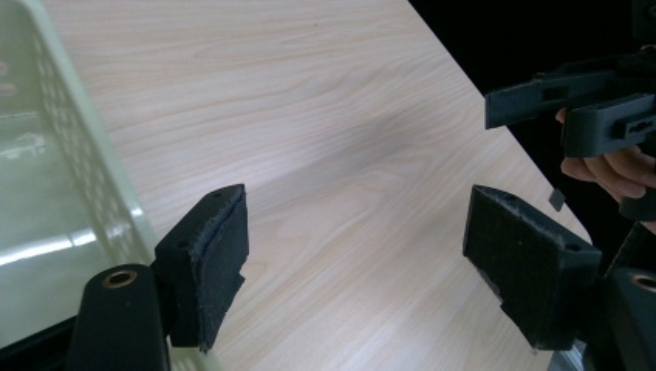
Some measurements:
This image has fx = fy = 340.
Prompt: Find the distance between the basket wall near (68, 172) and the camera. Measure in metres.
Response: approximately 0.202 m

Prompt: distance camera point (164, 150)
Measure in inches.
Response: approximately 9.4 in

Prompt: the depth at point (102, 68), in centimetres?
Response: approximately 24.3 cm

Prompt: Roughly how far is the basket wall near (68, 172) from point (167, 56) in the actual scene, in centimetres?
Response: approximately 12.5 cm

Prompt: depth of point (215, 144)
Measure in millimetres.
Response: approximately 261 mm

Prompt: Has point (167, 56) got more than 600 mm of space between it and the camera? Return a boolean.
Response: false

